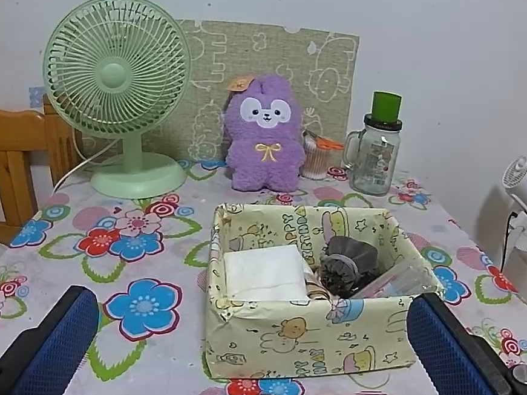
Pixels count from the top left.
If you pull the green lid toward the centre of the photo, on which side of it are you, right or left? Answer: left
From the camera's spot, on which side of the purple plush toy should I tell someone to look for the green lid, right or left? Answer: right
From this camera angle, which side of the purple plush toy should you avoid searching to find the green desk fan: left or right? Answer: right
